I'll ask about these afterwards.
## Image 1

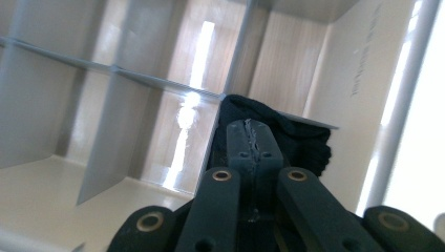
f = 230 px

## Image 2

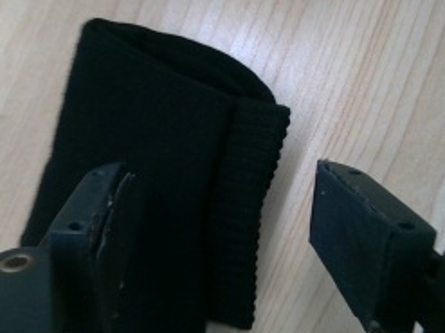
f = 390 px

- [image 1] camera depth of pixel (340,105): 5 inches
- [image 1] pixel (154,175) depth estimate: 7 inches
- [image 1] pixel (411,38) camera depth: 3 inches
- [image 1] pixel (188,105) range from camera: 7 inches
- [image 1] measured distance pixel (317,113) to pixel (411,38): 3 inches
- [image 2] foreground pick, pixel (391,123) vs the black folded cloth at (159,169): the black folded cloth at (159,169)
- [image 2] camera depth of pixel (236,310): 5 inches
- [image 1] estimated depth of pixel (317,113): 6 inches
